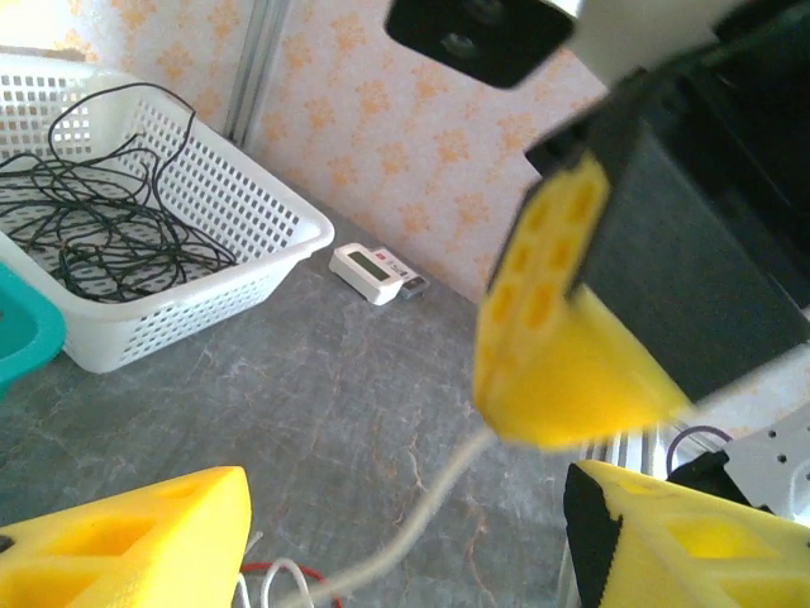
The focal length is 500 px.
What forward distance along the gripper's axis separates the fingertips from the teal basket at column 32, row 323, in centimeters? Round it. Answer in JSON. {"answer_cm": 17}
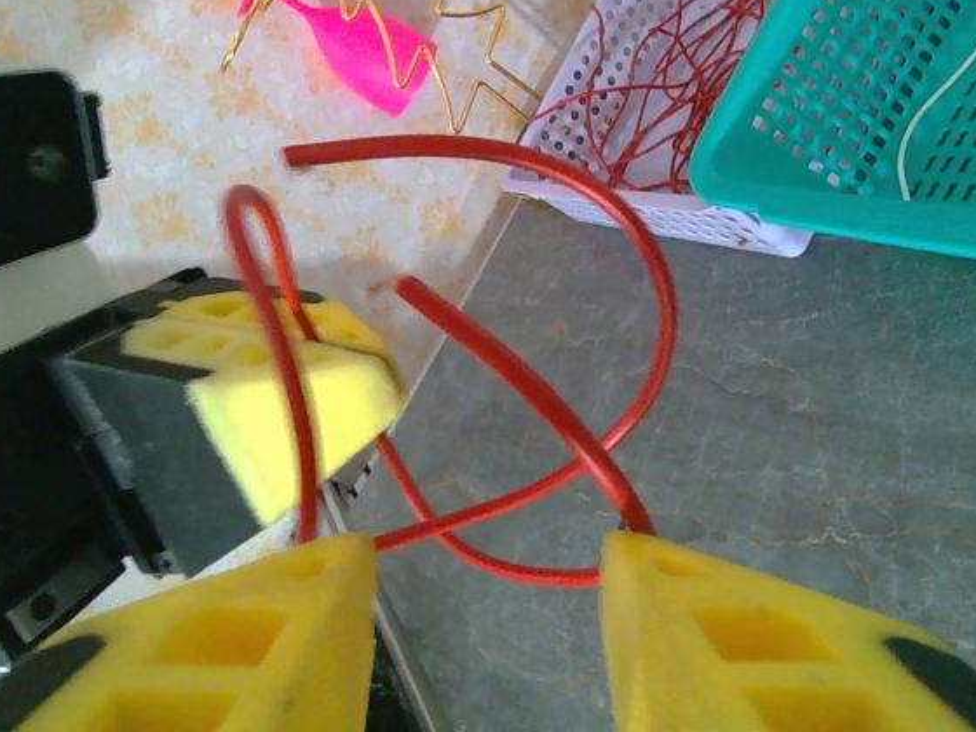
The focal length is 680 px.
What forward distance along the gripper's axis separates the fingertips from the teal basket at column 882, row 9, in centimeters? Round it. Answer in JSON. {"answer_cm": 32}
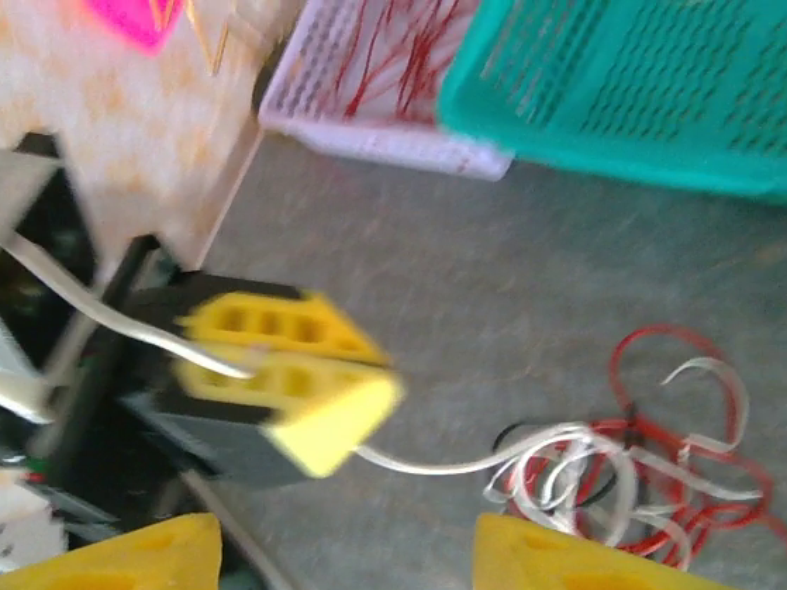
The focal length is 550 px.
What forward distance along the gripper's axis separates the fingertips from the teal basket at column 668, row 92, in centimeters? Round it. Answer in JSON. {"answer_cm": 34}
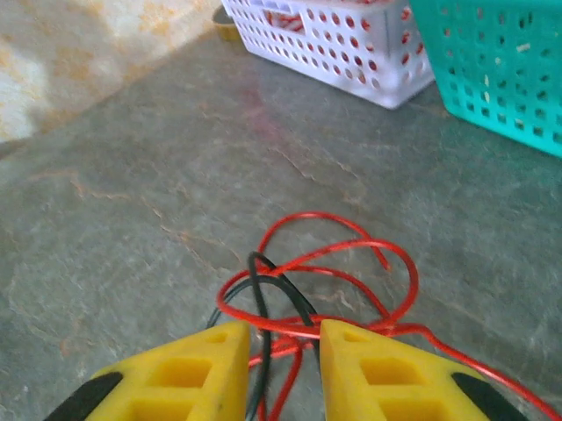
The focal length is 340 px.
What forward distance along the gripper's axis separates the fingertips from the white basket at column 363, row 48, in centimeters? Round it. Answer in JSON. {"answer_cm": 20}
